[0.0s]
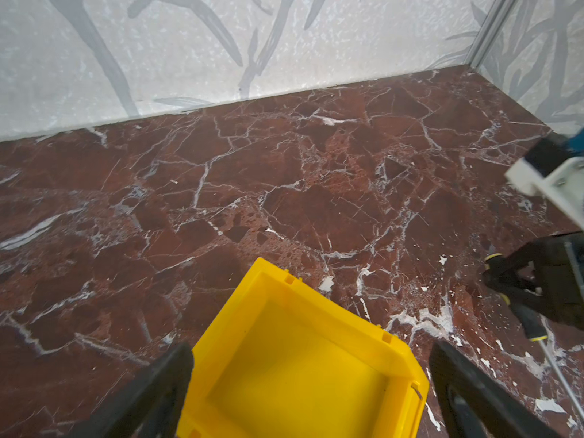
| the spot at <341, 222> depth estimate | 334 mm |
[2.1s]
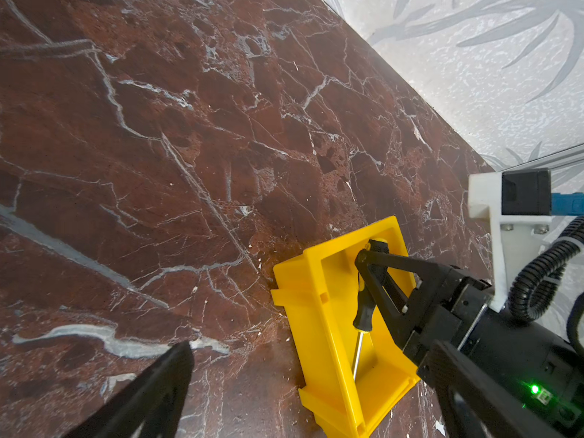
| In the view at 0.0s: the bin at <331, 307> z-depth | 198 mm |
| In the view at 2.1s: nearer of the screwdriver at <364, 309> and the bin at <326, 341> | the bin |
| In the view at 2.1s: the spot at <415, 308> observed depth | 175 mm |
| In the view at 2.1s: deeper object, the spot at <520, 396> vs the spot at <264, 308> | the spot at <264, 308> |
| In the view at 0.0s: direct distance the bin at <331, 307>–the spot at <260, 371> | 103 mm |
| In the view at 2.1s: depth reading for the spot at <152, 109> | 218 mm |
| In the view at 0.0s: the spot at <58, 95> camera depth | 420 mm |
